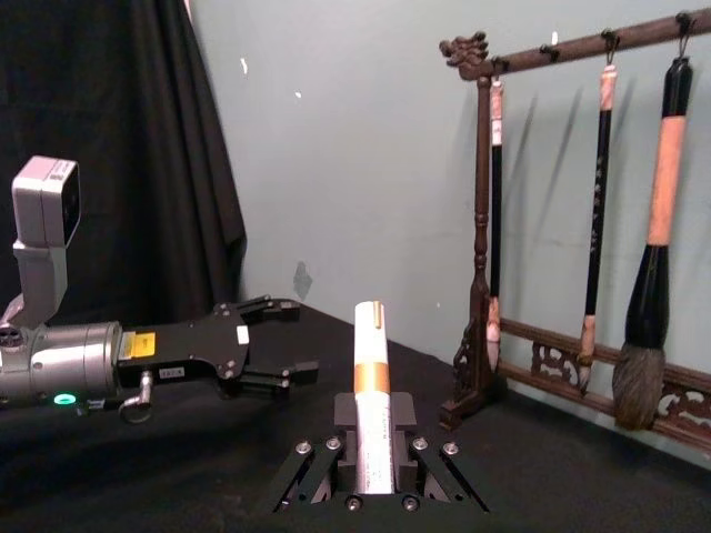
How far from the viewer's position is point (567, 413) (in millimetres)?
439

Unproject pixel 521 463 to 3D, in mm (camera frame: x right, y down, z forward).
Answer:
(147, 172, 378)

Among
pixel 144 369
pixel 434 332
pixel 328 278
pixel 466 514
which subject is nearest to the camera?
pixel 466 514

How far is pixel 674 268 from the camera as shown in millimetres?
347

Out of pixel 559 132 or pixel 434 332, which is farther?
pixel 434 332

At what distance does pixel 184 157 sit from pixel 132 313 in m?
0.348

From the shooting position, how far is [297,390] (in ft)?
1.716

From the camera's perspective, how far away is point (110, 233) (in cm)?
87.0

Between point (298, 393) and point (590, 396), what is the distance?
30.8cm

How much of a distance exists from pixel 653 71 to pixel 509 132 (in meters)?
0.130

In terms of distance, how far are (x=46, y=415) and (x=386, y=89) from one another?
0.576 metres

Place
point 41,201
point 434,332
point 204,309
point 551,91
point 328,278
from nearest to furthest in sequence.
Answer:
1. point 41,201
2. point 551,91
3. point 434,332
4. point 328,278
5. point 204,309

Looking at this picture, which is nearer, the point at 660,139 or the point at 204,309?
the point at 660,139

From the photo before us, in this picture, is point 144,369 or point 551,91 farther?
point 551,91

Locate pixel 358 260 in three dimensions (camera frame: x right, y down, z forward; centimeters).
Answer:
(0.8, -1.0, 68.6)

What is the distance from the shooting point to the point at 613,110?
362 mm

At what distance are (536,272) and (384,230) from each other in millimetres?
234

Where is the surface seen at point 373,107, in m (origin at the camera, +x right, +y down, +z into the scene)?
(0.029, -0.218, 0.595)

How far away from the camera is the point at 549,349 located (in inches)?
15.29

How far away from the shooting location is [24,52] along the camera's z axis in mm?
752

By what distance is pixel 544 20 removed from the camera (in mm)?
397

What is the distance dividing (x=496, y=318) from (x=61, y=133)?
83.0cm

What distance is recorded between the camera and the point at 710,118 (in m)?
0.313
